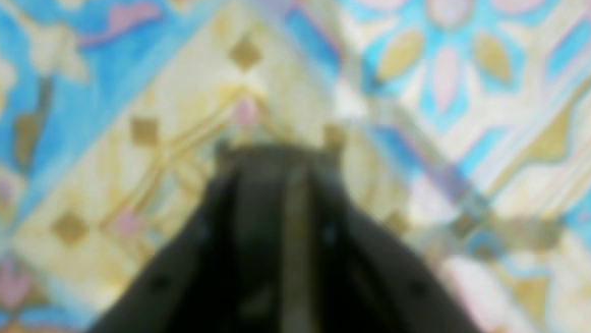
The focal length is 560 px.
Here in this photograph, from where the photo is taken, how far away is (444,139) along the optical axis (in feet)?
0.557

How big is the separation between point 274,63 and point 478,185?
0.074 metres

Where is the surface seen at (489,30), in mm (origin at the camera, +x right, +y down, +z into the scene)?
(56, -39, 167)

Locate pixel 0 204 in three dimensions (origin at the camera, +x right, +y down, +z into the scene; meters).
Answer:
(-0.078, 0.010, 0.145)

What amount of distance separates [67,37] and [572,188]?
15.7 centimetres

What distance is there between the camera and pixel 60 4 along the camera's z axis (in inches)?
5.53

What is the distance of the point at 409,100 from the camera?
16.5 centimetres

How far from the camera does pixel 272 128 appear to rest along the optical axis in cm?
15.8

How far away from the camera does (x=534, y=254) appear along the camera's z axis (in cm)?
18.6

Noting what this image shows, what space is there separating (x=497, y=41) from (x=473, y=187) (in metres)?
0.044

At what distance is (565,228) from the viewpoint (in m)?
0.186

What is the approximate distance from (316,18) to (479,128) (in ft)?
0.196

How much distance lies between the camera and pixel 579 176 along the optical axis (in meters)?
0.183

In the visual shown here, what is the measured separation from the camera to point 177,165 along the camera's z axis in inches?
6.05

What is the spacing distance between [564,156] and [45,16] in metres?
0.156

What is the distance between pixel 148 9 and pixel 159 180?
0.144 feet

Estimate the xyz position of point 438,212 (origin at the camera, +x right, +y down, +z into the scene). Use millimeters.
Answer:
(44, 15, 174)

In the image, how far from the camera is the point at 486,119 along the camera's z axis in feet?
0.564
